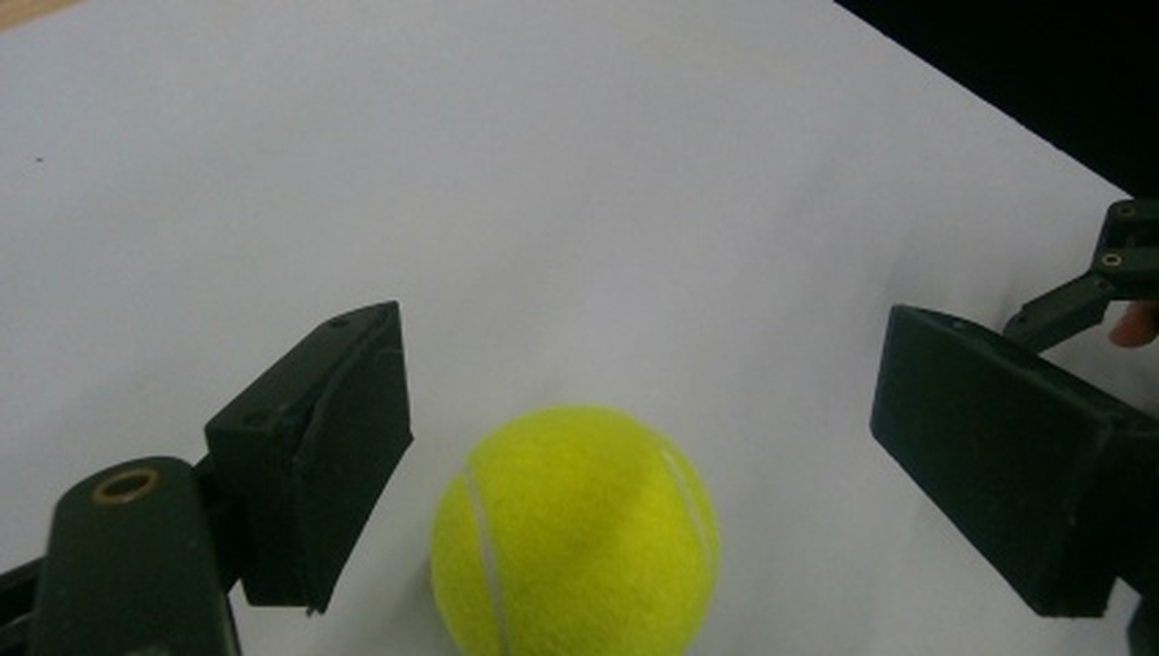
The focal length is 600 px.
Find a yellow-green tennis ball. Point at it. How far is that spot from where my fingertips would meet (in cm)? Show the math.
Where the fingertips would meet: at (632, 338), depth ≈ 11.2 cm
Yellow-green tennis ball: at (578, 539), depth ≈ 11.3 cm
Ahead = object depth − fingertip depth = 11.3 − 11.2 = 0.1 cm
Right of the fingertips ≈ -1.0 cm
Down from the fingertips ≈ 3.8 cm
Straight-line distance = √(ahead² + right² + down²) = √(0.1² + (-1.0)² + 3.8²) = 3.9 cm
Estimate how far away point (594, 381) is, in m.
0.202
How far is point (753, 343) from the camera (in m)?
0.228
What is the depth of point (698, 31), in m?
0.306
